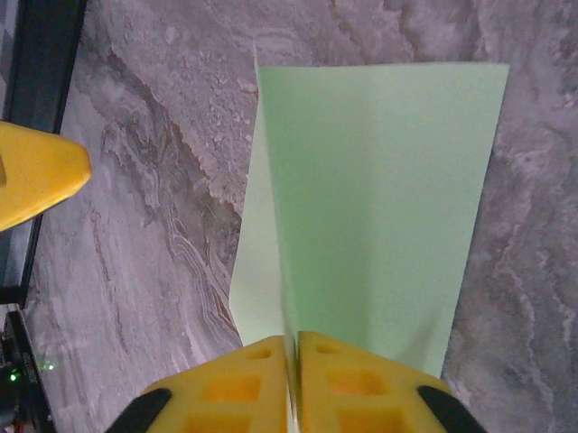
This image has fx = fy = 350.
Given the spot at (150, 344) and the spot at (563, 165), return the one farther from the camera. Answer in JSON.
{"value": "spot at (150, 344)"}
Camera distance of the spot at (279, 184) (meters)? Answer in JSON.
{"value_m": 0.147}
Tell me how far into the scene the spot at (505, 363) sits, measured from the camera. [meters] Answer in JSON.
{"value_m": 0.093}
How far into the scene is the spot at (126, 115), counting from the camera (meters)? Answer in JSON.
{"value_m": 0.243}
What's the straight distance from the spot at (279, 184) over to the spot at (560, 232) (meters)? Answer in JSON.
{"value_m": 0.095}
Roughly how far is the spot at (563, 165) from the spot at (505, 363) in the actual scene (meters)? Answer in JSON.
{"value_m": 0.053}
The spot at (560, 232) is how far from the camera (meters)? Answer in JSON.
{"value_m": 0.086}
Looking at this photo, what's the depth of the spot at (473, 61) (meters)? Answer in JSON.
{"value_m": 0.099}
